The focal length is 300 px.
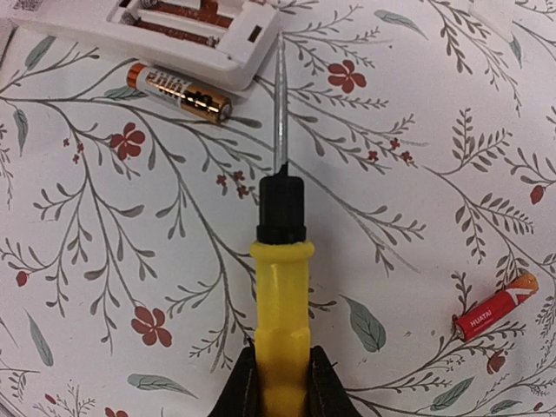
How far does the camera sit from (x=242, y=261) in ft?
0.337

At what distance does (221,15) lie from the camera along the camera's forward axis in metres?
0.094

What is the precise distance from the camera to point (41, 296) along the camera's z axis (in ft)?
0.345

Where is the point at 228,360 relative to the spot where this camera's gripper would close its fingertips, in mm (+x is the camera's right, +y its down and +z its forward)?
(-21, 7, 9)

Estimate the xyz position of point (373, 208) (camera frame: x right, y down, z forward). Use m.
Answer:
(0.034, 0.001, 0.102)

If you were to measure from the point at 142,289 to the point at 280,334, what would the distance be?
0.201ft

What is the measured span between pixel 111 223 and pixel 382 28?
0.135 meters

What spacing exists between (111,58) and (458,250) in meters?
0.165

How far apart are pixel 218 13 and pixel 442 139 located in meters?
0.098

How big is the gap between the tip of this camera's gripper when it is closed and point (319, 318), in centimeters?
2.0

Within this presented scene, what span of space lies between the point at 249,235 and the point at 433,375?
0.320 ft

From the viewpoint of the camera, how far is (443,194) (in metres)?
0.101

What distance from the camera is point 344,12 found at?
0.103 meters

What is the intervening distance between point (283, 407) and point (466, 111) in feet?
0.409

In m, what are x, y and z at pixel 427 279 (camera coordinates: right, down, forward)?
(0.056, 0.027, 0.101)

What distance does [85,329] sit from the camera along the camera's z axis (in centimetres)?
10.4

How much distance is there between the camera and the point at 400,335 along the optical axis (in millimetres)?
101

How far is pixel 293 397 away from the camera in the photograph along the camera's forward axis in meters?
0.071

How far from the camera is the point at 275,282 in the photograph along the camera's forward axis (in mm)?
75

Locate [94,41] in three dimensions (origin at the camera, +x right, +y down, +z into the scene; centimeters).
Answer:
(-7.7, -6.9, 9.4)

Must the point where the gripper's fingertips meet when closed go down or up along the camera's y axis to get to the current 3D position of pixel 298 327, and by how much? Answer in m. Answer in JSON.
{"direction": "up", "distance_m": 0.021}

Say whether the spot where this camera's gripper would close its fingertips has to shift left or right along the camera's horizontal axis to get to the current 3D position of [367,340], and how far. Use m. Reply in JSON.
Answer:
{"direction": "right", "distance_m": 0.032}
